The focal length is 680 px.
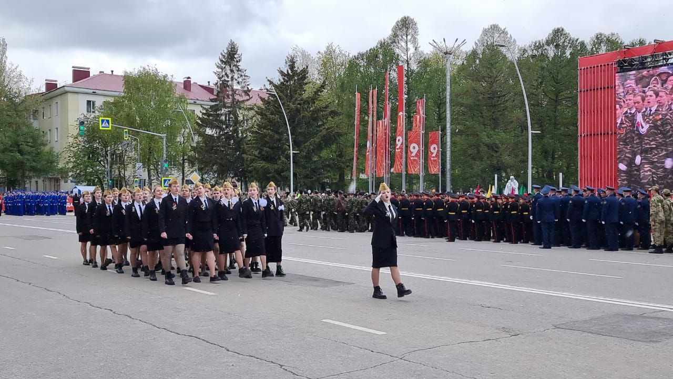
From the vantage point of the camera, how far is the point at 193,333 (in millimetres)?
7758

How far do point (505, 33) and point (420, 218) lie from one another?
36.7m

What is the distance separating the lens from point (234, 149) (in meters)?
59.4

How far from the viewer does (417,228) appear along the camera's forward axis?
2638cm

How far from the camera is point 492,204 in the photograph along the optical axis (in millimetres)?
23172

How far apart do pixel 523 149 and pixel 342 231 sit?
988 inches

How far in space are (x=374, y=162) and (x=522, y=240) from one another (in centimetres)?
1788

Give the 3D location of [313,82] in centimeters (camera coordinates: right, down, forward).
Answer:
(-209, -949, 6072)

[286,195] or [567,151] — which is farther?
[567,151]

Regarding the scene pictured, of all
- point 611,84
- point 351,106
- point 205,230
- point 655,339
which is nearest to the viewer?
point 655,339

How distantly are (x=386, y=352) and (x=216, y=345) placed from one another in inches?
70.4

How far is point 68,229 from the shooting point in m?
31.1

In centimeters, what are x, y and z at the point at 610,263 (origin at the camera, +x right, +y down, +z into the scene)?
(627, 169, 1562)

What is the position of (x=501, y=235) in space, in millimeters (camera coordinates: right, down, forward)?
(5625, 1570, 23250)

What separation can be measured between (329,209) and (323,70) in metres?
37.3

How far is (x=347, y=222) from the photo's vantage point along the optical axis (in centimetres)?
2961

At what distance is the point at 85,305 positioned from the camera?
9.93 m

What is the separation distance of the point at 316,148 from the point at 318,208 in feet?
73.8

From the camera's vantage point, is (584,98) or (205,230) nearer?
(205,230)

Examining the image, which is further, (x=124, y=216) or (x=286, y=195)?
(x=286, y=195)

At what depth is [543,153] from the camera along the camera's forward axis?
51.1 m

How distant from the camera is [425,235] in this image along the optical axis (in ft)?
84.4

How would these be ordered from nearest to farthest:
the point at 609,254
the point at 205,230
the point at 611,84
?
the point at 205,230 < the point at 609,254 < the point at 611,84
